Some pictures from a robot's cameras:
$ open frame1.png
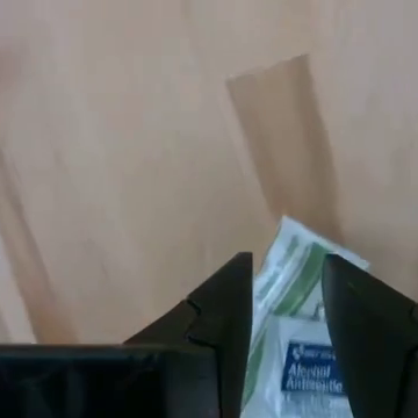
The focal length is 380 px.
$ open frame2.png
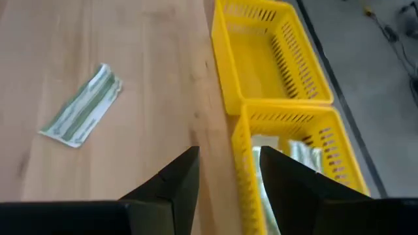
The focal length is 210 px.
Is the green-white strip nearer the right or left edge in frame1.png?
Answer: Right
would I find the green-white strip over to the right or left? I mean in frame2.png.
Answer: Left
